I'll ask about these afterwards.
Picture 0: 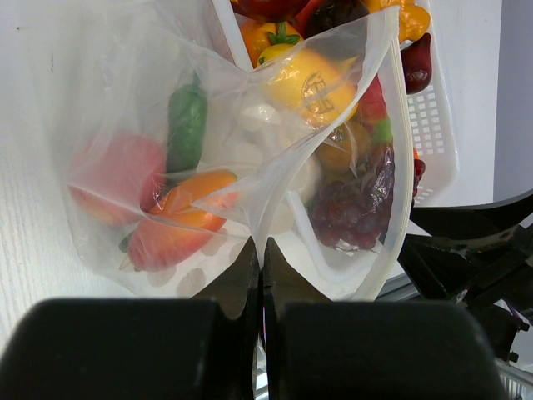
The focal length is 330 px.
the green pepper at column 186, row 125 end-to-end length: 8.1 centimeters
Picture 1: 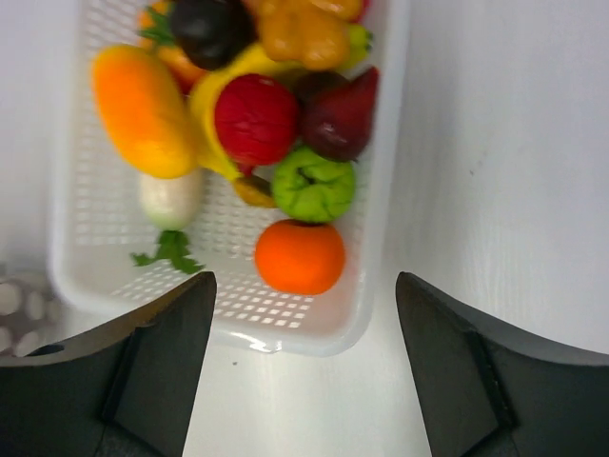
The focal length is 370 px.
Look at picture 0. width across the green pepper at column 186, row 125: 3.3 centimeters
